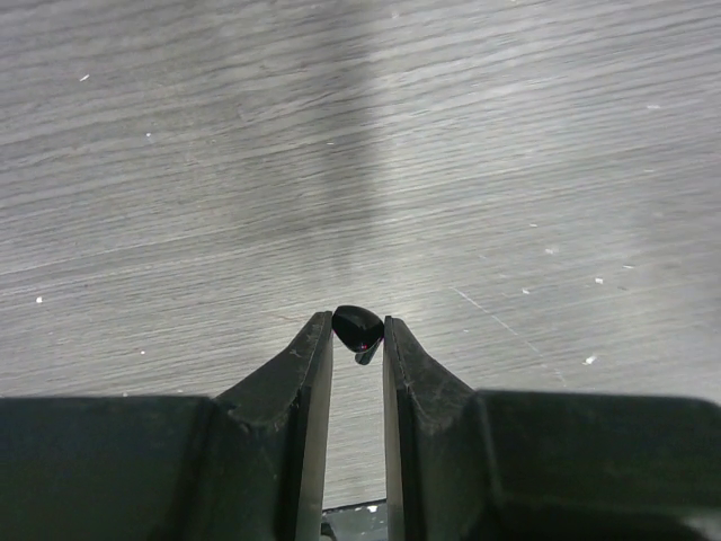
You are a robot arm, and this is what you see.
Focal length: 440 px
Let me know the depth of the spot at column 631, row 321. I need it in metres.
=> 0.219 m
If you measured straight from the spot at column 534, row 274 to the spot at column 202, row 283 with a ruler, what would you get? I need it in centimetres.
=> 14.0 cm
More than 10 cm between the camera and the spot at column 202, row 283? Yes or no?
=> yes
